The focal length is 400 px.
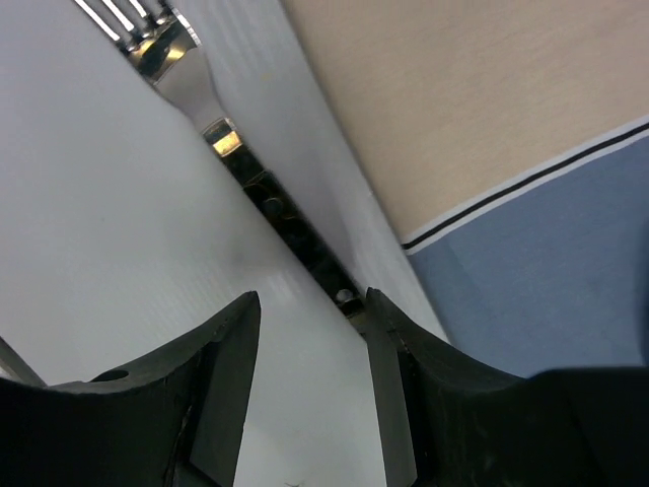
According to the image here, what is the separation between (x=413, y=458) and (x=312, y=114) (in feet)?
0.355

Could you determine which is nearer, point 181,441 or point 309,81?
point 181,441

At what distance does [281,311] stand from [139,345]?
0.066 metres

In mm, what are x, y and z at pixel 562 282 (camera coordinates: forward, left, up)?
(162, -96, -15)

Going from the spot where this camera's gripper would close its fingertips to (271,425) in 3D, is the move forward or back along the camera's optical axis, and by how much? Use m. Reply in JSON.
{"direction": "forward", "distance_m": 0.048}

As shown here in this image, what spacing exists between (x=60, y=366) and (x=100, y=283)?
0.052 m

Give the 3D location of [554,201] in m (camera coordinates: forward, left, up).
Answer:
(0.148, -0.085, 0.017)

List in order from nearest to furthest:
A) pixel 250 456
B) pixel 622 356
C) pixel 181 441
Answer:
pixel 181 441 → pixel 622 356 → pixel 250 456

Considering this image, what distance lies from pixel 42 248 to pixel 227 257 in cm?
7.4

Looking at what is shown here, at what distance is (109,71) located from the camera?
13.1cm

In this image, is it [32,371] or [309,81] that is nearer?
[309,81]

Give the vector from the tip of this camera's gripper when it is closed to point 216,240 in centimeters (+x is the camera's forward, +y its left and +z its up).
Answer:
(0.7, 3.8, 2.1)

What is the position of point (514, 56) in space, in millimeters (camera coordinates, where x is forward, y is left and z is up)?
(129, -61, 62)

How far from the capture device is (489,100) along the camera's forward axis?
134 millimetres

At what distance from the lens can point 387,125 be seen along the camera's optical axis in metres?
0.138

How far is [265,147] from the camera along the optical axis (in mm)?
142

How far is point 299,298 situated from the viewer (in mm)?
167

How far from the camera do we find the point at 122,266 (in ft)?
0.527

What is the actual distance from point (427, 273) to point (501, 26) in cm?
8.9

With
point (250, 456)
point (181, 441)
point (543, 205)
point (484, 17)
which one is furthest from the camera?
point (250, 456)

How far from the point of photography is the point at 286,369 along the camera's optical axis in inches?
7.18

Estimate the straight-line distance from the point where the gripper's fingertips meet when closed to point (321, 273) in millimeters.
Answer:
16

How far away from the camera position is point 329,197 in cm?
14.9

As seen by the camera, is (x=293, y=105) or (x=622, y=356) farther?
(x=622, y=356)

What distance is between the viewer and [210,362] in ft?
0.285

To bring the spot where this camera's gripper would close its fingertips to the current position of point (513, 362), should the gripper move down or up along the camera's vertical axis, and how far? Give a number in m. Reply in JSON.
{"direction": "down", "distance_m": 0.033}

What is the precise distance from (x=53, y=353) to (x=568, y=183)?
22.6 cm
